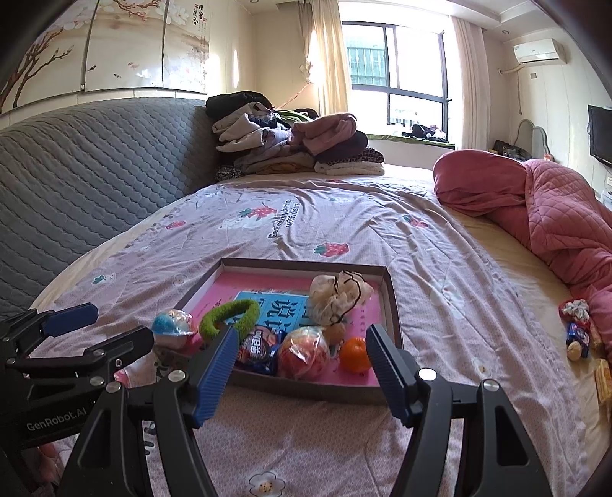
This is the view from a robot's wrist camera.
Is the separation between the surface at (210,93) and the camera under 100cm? nope
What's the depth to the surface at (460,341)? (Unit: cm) about 24.1cm
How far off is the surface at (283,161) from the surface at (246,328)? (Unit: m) about 1.191m
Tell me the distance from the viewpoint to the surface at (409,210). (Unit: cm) about 64.3cm
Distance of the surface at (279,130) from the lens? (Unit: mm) about 1264mm
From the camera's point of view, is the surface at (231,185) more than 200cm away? nope
